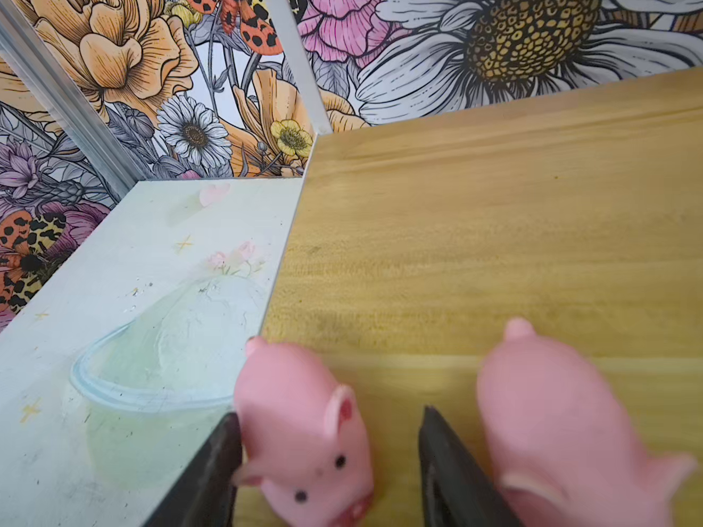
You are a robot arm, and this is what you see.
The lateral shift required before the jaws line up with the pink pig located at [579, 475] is 48 millimetres to the right.
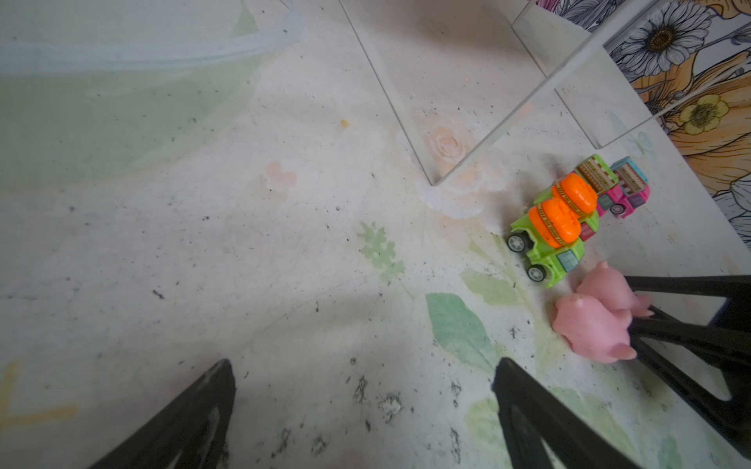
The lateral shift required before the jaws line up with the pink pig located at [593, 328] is 140 millimetres to the right.
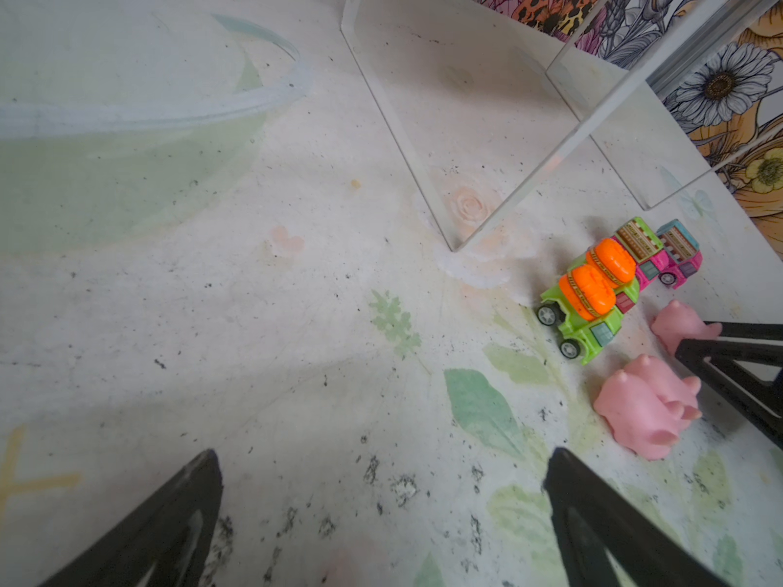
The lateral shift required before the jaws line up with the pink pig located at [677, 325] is 218 millimetres to the right.
